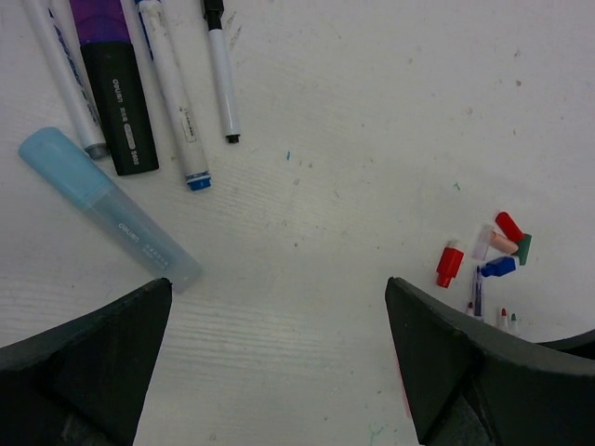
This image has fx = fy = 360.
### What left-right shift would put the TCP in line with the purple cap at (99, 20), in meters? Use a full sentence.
The lateral shift required before the jaws line up with the purple cap at (99, 20) is 0.102 meters left.

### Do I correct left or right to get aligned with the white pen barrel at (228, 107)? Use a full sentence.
Relative to my fingers, the white pen barrel at (228, 107) is on my left.

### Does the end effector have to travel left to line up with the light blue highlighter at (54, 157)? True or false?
true

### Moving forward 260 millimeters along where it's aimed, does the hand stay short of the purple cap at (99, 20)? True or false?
false

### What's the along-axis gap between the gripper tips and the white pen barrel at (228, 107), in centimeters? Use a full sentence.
Depth-wise, along the approach, the white pen barrel at (228, 107) lies in front of the fingers by 13.3 centimeters.

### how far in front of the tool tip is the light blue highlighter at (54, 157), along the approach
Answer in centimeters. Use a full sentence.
The approach-axis offset between the TCP and the light blue highlighter at (54, 157) is 7.4 centimeters.

